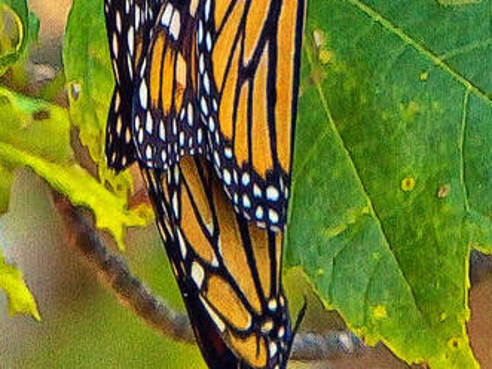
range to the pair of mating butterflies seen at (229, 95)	21.5 cm
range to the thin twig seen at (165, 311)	23.8 cm
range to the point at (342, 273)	22.1 cm
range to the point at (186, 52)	22.0 cm
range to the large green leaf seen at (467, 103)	21.9 cm
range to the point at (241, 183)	21.9 cm
